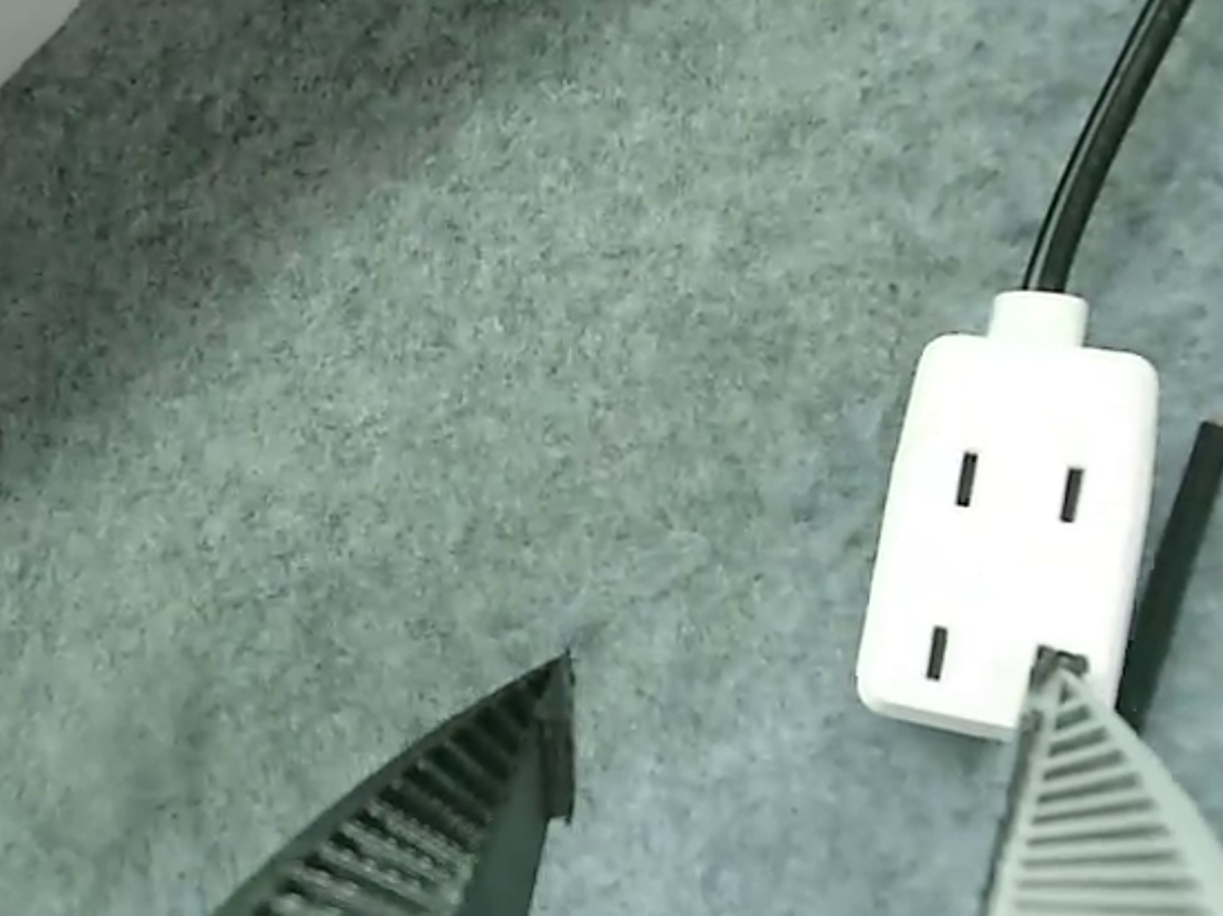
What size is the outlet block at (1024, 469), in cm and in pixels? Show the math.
True size ≈ 5.9 cm
Edge pixels: (976, 733), (1056, 294)
Size in pixels = √((1056 − 976)² + (733 − 294)²) = 446 px
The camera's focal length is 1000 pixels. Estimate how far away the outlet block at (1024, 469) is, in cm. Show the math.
Distance from the camera = focal length × true size / size in pixels = 1000 × 5.9 / 446 = 13.2 cm
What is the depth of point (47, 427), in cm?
22.1
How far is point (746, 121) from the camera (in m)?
0.169
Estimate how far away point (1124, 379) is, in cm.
12.5
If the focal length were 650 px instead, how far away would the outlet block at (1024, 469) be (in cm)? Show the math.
Distance from the camera = focal length × true size / size in pixels = 650 × 5.9 / 446 = 8.6 cm
